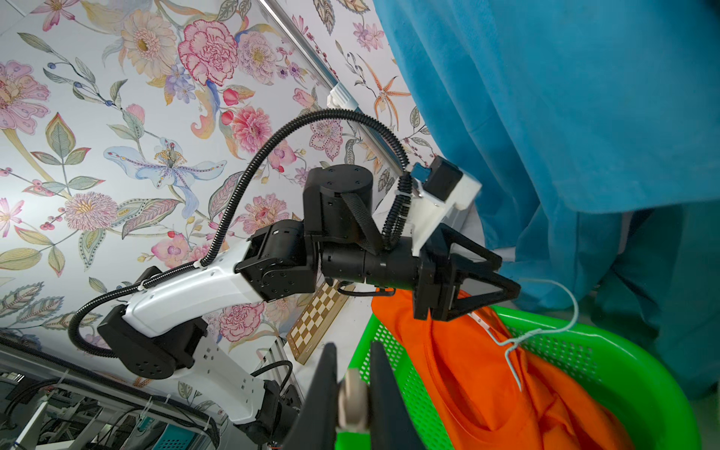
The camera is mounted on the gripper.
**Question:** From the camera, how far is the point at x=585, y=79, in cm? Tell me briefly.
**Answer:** The point at x=585, y=79 appears at a camera distance of 8.1 centimeters.

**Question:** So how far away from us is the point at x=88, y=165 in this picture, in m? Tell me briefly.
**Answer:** The camera sees the point at x=88, y=165 at a depth of 0.614 meters.

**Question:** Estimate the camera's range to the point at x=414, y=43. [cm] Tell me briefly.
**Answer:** Looking through the camera, the point at x=414, y=43 is about 36.5 centimeters away.

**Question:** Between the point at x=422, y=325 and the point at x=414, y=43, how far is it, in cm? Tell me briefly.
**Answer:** The estimated distance from the point at x=422, y=325 to the point at x=414, y=43 is 40.4 centimeters.

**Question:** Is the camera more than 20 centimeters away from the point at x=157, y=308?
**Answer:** Yes.

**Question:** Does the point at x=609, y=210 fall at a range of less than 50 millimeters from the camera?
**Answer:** No.

